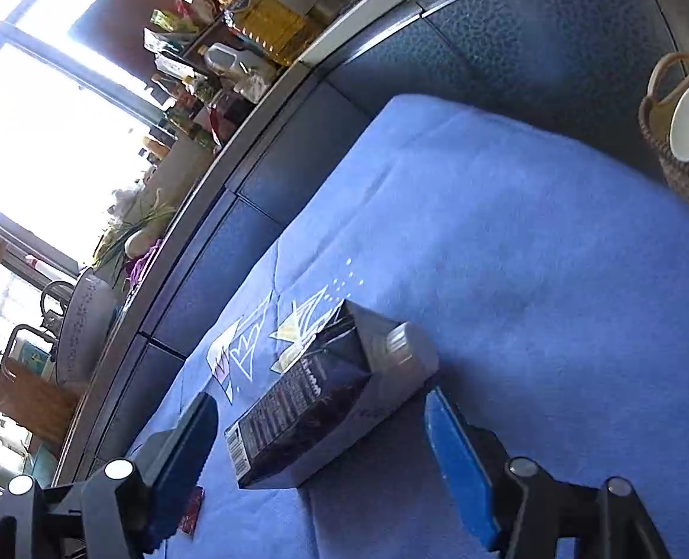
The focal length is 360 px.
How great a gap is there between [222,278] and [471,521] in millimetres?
790

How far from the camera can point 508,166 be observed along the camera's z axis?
0.192 meters

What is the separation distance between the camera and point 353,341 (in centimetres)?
16.2

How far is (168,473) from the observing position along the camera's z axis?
72 millimetres

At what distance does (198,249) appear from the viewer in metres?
0.760

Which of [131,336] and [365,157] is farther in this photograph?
[131,336]

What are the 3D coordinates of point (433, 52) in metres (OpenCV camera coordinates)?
(0.171, -0.422, 0.564)

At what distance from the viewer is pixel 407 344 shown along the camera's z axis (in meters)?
0.151

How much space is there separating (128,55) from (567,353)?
163.6 centimetres

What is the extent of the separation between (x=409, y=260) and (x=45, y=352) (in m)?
1.471

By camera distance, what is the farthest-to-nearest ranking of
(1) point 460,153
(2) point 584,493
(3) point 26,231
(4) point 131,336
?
(3) point 26,231 > (4) point 131,336 > (1) point 460,153 > (2) point 584,493

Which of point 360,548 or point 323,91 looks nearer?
point 360,548

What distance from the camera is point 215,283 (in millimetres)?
789

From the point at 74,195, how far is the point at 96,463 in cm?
101.0

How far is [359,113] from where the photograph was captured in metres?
0.883

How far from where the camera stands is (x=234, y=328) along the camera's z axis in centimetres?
39.9

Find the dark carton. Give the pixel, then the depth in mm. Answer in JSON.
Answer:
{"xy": [330, 404], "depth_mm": 159}

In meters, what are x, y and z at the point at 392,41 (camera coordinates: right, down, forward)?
(0.101, -0.463, 0.589)
